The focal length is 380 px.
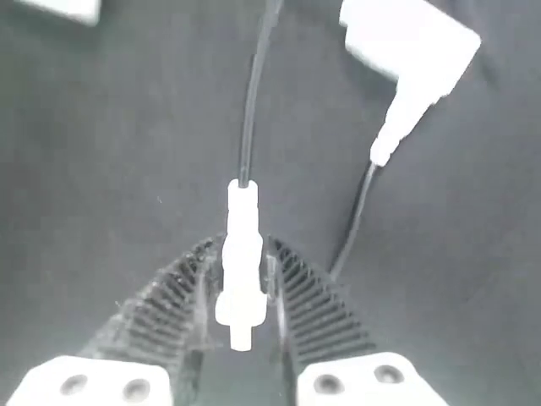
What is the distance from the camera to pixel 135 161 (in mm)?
184

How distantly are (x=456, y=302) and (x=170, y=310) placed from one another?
17.8 cm

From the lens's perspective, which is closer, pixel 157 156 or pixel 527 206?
pixel 157 156

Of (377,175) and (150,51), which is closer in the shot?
(150,51)

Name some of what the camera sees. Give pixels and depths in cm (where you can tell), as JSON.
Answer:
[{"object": "angled white plug", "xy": [410, 43], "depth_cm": 16.0}, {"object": "slim white plug", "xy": [243, 222]}]

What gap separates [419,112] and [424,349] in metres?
0.133

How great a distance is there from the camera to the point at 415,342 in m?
0.216

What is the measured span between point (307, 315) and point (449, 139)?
0.470ft

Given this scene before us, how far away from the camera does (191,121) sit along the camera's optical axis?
0.182 meters

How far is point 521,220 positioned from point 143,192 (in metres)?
0.199

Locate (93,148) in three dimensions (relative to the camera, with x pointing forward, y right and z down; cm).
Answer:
(18.1, -8.1, -2.3)

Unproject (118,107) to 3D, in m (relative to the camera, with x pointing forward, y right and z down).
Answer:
(0.178, -0.068, -0.041)

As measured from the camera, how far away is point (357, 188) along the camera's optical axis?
19.6 centimetres

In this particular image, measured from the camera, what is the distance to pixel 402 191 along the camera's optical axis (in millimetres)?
199

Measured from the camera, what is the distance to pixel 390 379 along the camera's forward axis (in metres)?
0.077

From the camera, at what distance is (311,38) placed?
17.9 centimetres

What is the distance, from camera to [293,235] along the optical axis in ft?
0.651
